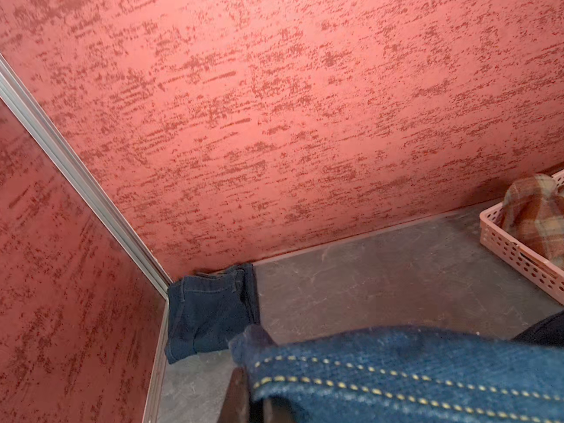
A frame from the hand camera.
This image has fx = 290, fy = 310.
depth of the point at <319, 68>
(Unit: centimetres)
54.9 cm.

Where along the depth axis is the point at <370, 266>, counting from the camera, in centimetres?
73.5 cm.

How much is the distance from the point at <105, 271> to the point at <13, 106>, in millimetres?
350 mm.

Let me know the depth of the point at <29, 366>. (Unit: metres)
0.414 m.

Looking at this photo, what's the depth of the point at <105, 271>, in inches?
25.0 in.

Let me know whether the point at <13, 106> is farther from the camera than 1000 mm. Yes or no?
No.

